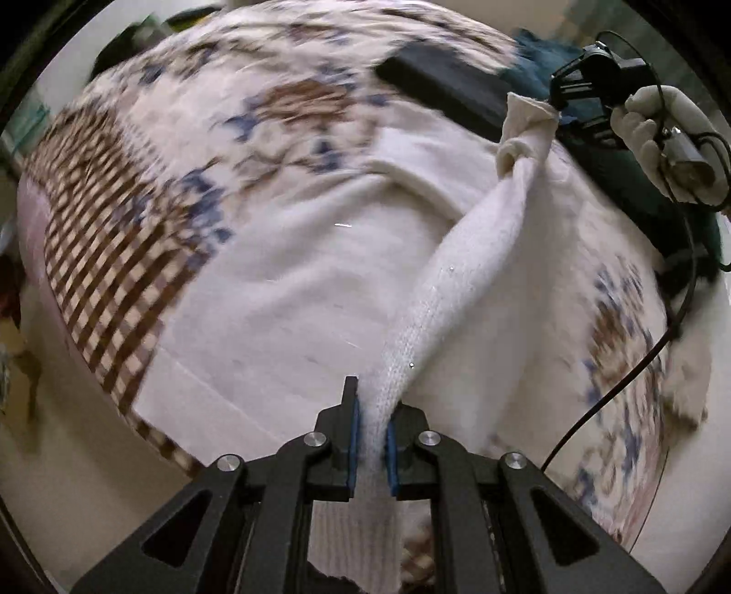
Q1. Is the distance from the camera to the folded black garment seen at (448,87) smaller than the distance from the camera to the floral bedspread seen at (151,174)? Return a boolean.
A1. False

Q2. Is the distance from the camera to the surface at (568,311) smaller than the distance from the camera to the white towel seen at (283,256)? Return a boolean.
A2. False

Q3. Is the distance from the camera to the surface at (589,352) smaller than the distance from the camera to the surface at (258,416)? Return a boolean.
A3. False

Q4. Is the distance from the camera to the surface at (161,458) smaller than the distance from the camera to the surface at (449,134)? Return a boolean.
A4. True

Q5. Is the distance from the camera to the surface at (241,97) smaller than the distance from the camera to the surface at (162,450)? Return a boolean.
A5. False

